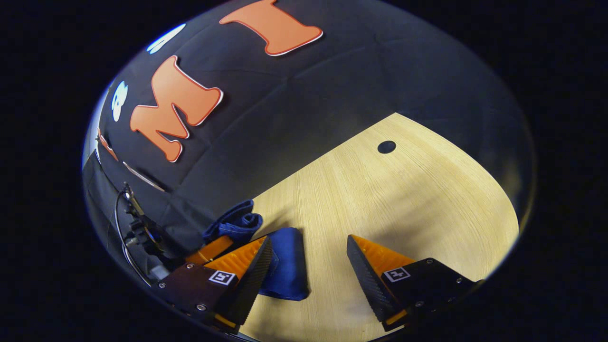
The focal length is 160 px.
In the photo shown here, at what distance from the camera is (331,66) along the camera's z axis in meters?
0.29

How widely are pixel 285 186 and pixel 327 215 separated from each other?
24.6 cm

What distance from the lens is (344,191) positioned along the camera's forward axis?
35.9 centimetres

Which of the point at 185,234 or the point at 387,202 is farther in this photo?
the point at 185,234

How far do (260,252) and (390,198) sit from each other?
0.27m

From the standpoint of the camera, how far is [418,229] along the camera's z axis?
0.627 feet

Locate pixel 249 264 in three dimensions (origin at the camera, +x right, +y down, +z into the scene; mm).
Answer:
(-41, 75, 88)

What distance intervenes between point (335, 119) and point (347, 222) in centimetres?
31.7

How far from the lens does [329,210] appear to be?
348 mm

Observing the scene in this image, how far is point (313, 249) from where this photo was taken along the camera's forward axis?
29.5 cm

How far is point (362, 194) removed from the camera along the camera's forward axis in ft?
1.05

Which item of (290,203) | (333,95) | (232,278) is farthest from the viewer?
(290,203)

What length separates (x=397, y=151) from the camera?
32.1 centimetres

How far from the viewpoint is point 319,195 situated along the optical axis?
405 millimetres

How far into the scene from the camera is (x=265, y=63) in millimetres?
264

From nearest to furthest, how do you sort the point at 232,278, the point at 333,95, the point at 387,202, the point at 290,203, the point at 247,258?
the point at 232,278 → the point at 247,258 → the point at 387,202 → the point at 333,95 → the point at 290,203

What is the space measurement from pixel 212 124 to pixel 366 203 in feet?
1.54

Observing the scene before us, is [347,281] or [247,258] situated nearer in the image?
[247,258]

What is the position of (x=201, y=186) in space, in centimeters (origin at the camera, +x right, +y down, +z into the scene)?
(-45.0, 5.8, 54.7)

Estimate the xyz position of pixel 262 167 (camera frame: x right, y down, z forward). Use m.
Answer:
(-0.148, -0.027, 0.520)

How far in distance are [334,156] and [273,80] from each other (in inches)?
12.23

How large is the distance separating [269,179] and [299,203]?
0.629ft

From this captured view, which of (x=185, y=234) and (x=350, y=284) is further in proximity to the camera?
(x=185, y=234)
